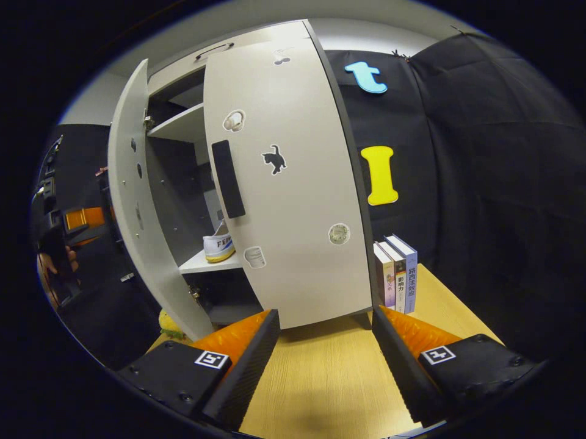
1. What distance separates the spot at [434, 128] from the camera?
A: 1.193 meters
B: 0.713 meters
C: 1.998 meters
B
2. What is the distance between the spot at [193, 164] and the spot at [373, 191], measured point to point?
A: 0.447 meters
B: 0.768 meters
B
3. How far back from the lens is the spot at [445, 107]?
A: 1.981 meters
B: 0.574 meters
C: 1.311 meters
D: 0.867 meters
B
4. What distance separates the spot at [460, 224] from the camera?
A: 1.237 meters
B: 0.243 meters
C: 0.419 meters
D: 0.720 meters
D
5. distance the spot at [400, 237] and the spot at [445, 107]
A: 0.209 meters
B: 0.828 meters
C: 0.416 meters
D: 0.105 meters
B
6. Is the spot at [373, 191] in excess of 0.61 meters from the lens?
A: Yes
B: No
A
